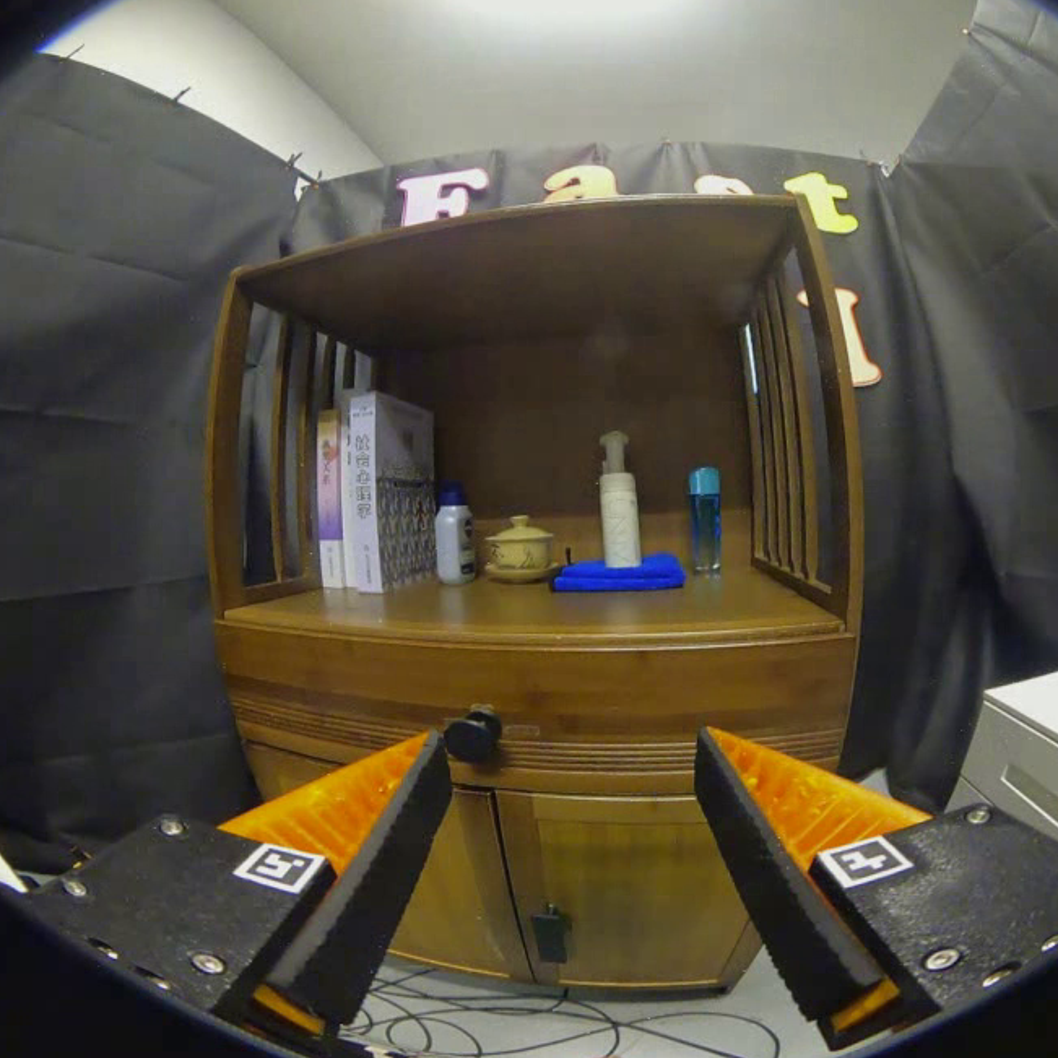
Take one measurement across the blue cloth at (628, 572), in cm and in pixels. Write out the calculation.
Real size ~ 13.0 cm
Opposite edges: (556, 576), (681, 570)
Size in pixels = sqrt((681 - 556)**2 + (576 - 570)**2) = 125 px
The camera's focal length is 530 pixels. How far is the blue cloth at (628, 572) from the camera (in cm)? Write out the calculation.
Distance = focal length * real size / size in pixels = 530 * 13.0 / 125 = 55.1 cm
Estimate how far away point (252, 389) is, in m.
1.021
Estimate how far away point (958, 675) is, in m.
0.889
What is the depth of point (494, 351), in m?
0.729
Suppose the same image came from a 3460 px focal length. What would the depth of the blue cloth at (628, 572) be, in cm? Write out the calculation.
Distance = focal length * real size / size in pixels = 3460 * 13.0 / 125 = 359.8 cm
